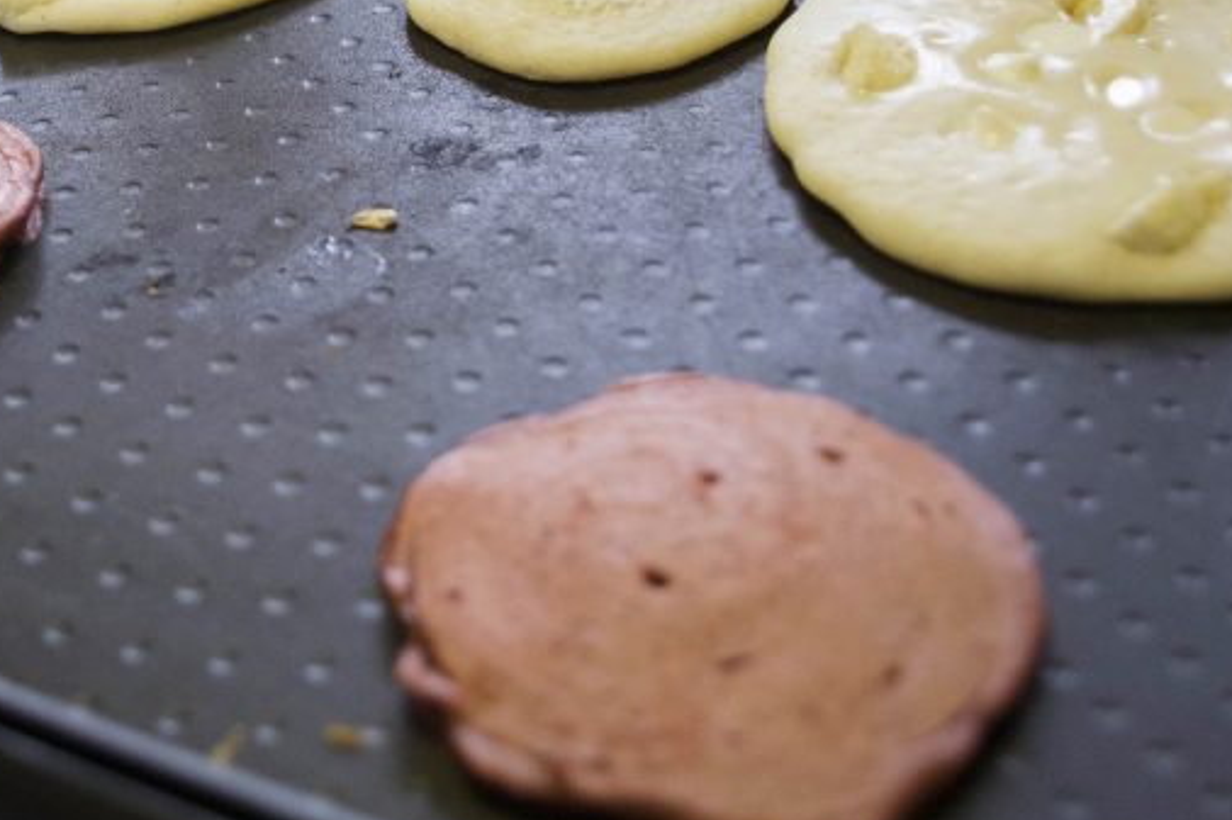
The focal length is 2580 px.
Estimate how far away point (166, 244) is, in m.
0.55
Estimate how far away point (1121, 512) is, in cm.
46.8
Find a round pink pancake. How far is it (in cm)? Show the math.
Location: (712, 614)
Endpoints: (378, 573), (1033, 655)
Span in the image = sqrt((1033 - 378)^2 + (655 - 573)^2) = 660 px
Real span: about 11.5 cm
Depth = focal length * real span / span in the image = 2580 * 11.5 / 660 = 45.0 cm
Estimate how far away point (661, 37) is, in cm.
58.1
